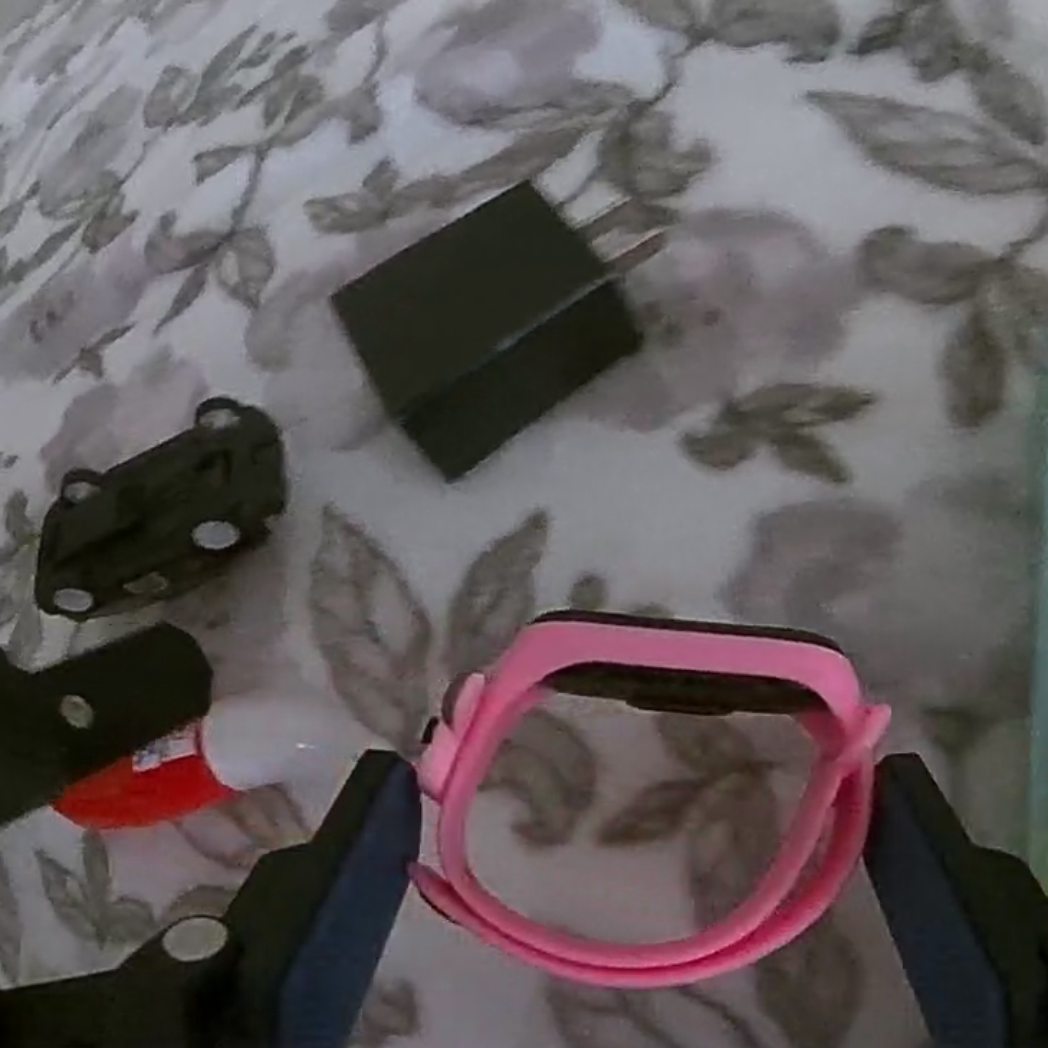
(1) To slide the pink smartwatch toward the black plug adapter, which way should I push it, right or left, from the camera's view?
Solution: left
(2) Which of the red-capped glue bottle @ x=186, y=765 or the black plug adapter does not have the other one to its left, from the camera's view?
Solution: the red-capped glue bottle
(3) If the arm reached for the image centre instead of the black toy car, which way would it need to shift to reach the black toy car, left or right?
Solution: left
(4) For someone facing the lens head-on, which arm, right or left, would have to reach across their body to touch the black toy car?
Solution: left
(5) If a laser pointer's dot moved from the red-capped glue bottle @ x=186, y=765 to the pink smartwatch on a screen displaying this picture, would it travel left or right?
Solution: right
